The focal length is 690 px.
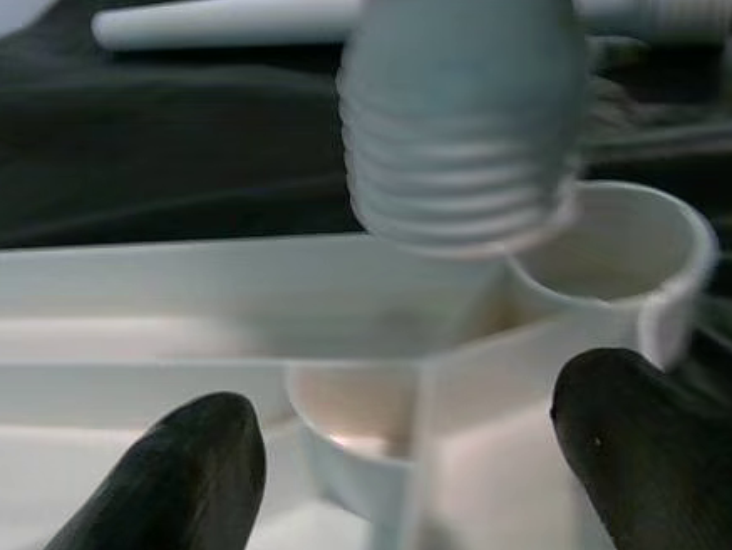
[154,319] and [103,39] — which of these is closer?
[154,319]

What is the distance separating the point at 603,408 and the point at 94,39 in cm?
48.7

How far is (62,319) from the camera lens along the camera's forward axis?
0.829ft

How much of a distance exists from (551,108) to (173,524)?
0.314 feet

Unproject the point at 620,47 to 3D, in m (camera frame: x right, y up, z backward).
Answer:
(0.120, 0.107, -0.330)

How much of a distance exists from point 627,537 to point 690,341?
0.479ft

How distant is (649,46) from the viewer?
0.326 meters

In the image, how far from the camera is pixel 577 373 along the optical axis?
9.9cm

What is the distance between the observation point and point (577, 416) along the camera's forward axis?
97mm

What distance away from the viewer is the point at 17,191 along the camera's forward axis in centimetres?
34.0

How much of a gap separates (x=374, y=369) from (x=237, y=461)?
89 mm

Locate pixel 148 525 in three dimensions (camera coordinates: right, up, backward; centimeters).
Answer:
(-2.1, -2.4, -6.3)

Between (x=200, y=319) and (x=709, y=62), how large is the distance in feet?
0.834

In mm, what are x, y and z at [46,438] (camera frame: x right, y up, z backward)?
(-99, -50, -203)

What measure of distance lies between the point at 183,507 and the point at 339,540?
105 mm

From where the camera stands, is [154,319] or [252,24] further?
[252,24]

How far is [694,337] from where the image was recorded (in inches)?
8.40

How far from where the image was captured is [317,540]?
0.541 ft

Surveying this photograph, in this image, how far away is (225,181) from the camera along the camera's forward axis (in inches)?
12.62

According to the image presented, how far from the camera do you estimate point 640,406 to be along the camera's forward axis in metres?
0.082
